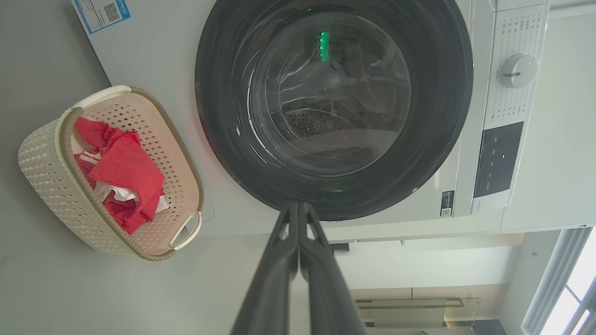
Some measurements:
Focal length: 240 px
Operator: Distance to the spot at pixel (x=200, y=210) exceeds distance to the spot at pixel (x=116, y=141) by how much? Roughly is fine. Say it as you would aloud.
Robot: eleven centimetres
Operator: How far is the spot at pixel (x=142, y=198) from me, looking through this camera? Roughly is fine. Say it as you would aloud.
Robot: thirty-two centimetres
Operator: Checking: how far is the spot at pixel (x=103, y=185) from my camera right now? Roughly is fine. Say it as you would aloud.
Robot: thirty centimetres
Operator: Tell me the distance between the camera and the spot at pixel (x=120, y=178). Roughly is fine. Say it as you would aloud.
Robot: thirty centimetres
